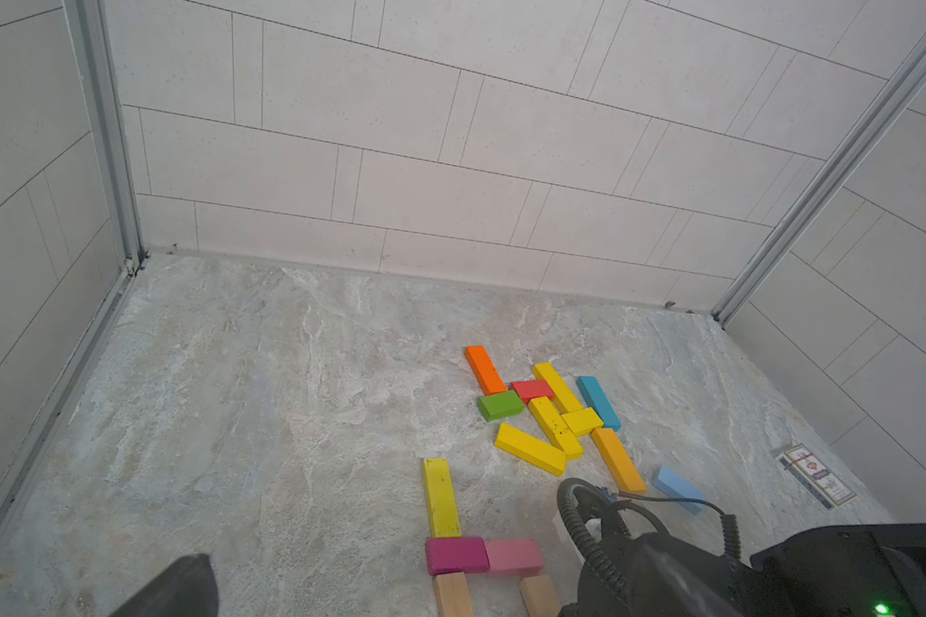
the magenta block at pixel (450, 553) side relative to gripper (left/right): right
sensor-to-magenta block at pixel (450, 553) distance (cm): 43.6
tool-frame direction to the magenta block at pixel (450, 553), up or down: down
